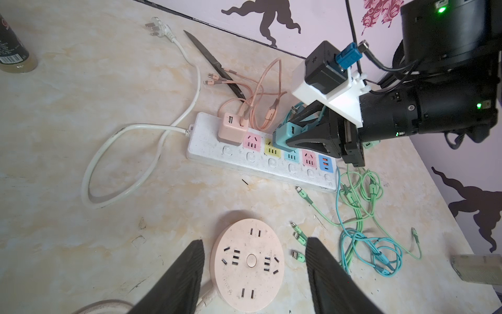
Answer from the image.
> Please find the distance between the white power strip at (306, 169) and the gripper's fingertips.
267 mm
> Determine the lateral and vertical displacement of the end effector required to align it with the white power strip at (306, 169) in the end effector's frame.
right: 103 mm; down: 97 mm
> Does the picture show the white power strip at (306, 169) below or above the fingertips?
above
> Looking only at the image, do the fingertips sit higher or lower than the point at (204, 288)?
higher
